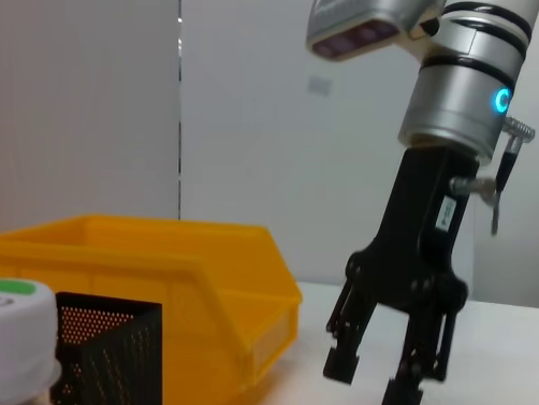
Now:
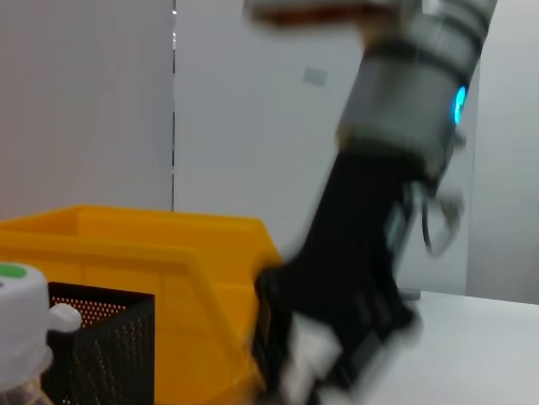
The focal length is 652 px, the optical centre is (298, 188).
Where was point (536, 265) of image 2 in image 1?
out of view
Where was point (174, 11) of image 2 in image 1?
[180, 19]
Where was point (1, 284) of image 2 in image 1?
[11, 301]
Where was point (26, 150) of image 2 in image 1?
[34, 161]
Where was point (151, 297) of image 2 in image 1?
[159, 306]
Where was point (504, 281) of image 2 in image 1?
[512, 285]
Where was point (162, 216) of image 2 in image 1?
[169, 224]
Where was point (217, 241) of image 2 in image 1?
[223, 249]
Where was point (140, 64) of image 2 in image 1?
[146, 74]
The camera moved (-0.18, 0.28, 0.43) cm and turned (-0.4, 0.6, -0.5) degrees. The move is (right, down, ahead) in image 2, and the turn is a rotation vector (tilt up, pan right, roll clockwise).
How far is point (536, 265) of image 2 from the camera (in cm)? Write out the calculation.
Match in image 1: out of view, so can't triangulate
Depth by eye ≈ 252.2 cm
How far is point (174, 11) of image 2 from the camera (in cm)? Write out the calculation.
Match in image 1: (180, 19)
Lens distortion: small
Corrected for the turn = (180, 19) rotated by (0.4, -0.6, 0.5) degrees = (174, 13)
Parallax in y = 13 − 11 = 2 px, too small to triangulate
Depth by eye ≈ 90.9 cm
